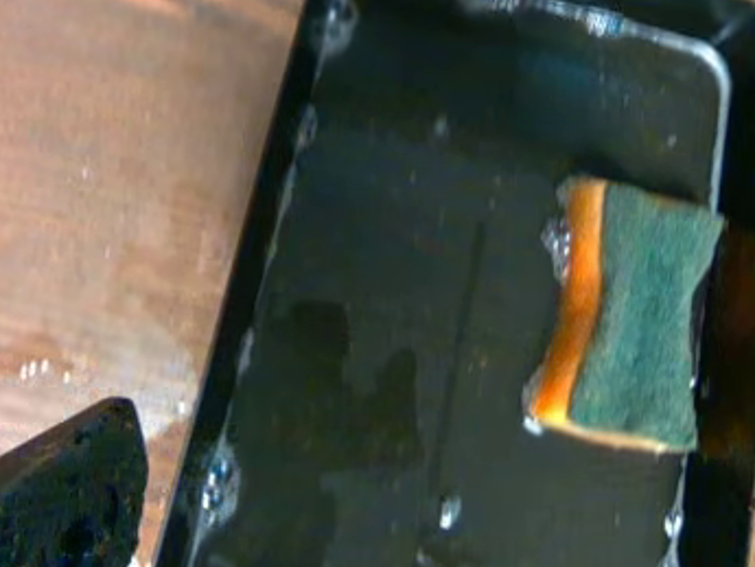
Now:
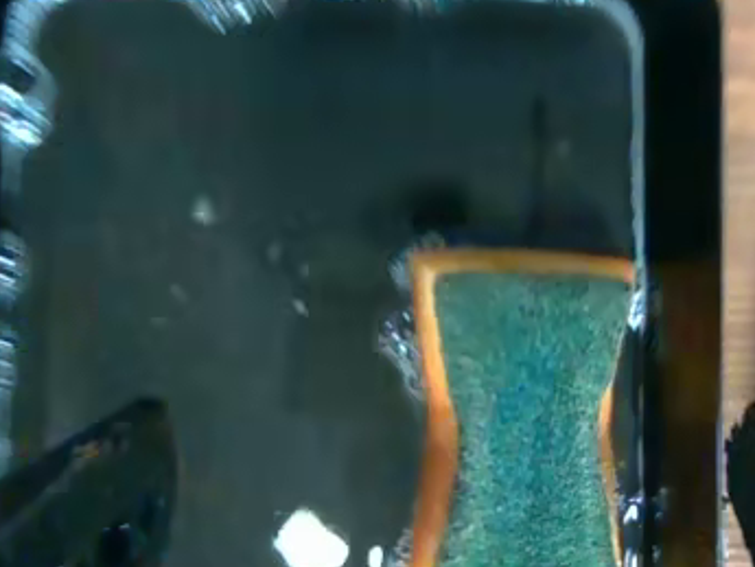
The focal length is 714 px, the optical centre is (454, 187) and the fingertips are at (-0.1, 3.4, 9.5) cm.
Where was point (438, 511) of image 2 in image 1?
[579, 341]
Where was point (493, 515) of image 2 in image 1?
[619, 349]
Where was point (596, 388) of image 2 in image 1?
[694, 277]
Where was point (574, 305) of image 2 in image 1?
[686, 224]
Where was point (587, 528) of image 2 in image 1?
[678, 366]
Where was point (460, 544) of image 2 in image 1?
[599, 359]
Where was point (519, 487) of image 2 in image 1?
[633, 339]
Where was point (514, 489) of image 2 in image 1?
[630, 339]
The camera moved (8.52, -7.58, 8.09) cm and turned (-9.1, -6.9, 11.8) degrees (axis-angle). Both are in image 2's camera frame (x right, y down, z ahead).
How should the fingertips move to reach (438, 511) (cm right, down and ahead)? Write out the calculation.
In image 1: (579, 341)
Lens distortion: small
Without the rotation = (579, 341) rotated by (9.1, 6.9, -11.8) degrees = (684, 191)
Parallax in y = 191 - 511 = -320 px
Pixels from centre = 191 - 187 = 4 px
Depth = (focal length * move down - pixels from centre * move ahead) / parallax = (714 * (-7.58) - 4 * 8.09) / (-320) = (-5412.12 - 32.36) / (-320) = -5444.48 / (-320) = 17.0 cm
Right of the camera = (x - centre x) * depth / focal length = (438 - 454) * 17.0 / 714 = -0.4 cm
Down from the camera = (y - centre y) * depth / focal length = (511 - 187) * 17.0 / 714 = 7.7 cm
From the fingertips = (right, down, depth) - fingertips = (-0.4, 7.7, 17.0) - (-0.1, 3.4, 9.5) = (-0.3, 4.3, 7.5) cm
Between the fingers? no
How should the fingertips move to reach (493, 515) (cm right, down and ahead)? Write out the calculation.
In image 1: (619, 349)
Lens distortion: small
Without the rotation = (619, 349) rotated by (9.1, 6.9, -11.8) degrees = (727, 191)
Parallax in y = 191 - 515 = -324 px
Pixels from centre = 191 - 187 = 4 px
Depth = (focal length * move down - pixels from centre * move ahead) / parallax = (714 * (-7.58) - 4 * 8.09) / (-324) = (-5412.12 - 32.36) / (-324) = -5444.48 / (-324) = 16.8 cm
Right of the camera = (x - centre x) * depth / focal length = (493 - 454) * 16.8 / 714 = 0.9 cm
Down from the camera = (y - centre y) * depth / focal length = (515 - 187) * 16.8 / 714 = 7.7 cm
From the fingertips = (right, down, depth) - fingertips = (0.9, 7.7, 16.8) - (-0.1, 3.4, 9.5) = (1.0, 4.3, 7.3) cm
Between the fingers? no
